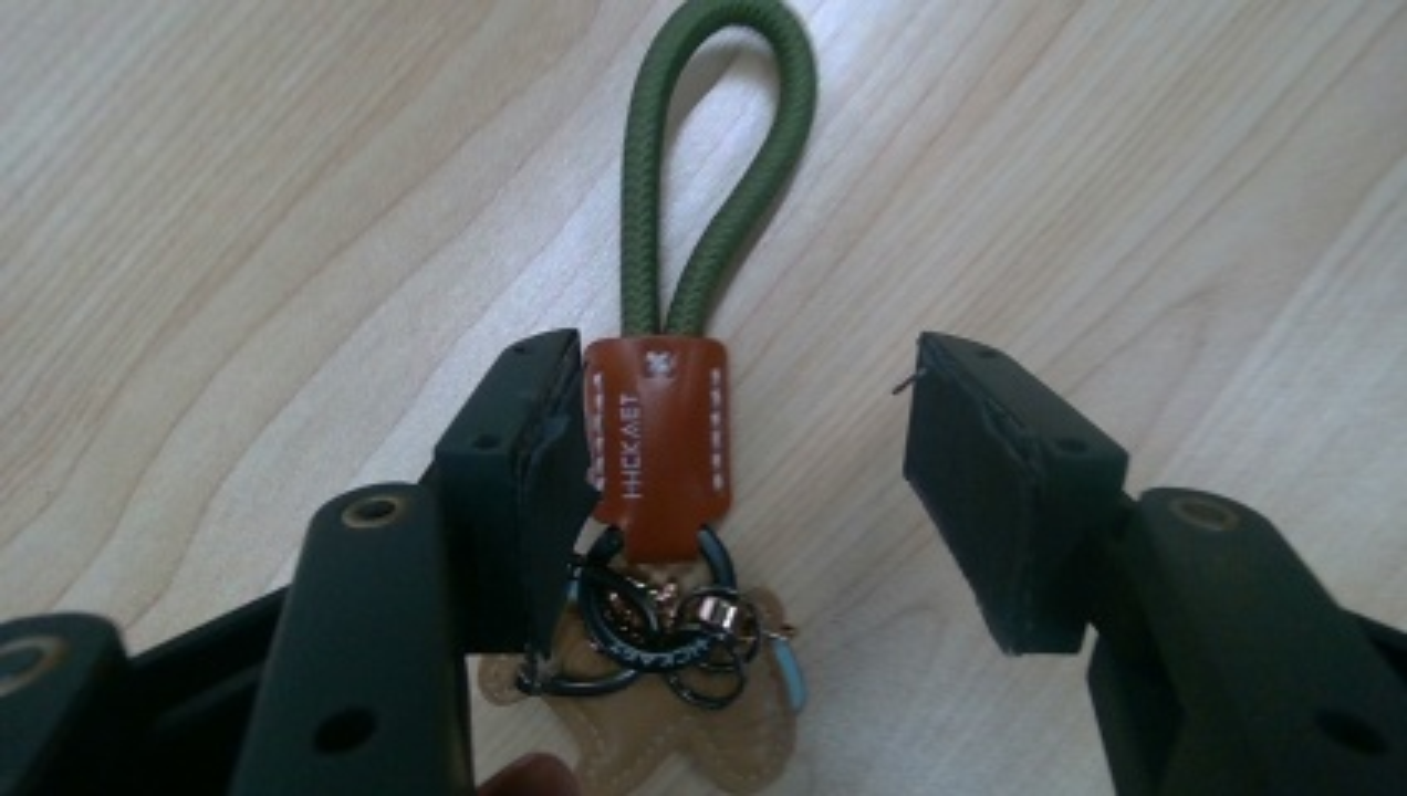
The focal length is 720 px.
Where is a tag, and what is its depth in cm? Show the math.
Pixel: (658, 376)
Edges: (653, 336), (661, 561)
Span in pixels = √((661 - 653)² + (561 - 336)²) = 225 px
Actual span ≈ 4.0 cm
Distance from the camera = focal length × actual span / span in pixels = 720 × 4.0 / 225 = 12.8 cm
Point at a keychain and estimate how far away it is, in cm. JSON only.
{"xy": [671, 671], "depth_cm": 12.6}
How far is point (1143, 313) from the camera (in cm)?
13.8
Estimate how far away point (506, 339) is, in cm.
13.8
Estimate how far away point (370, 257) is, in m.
0.138
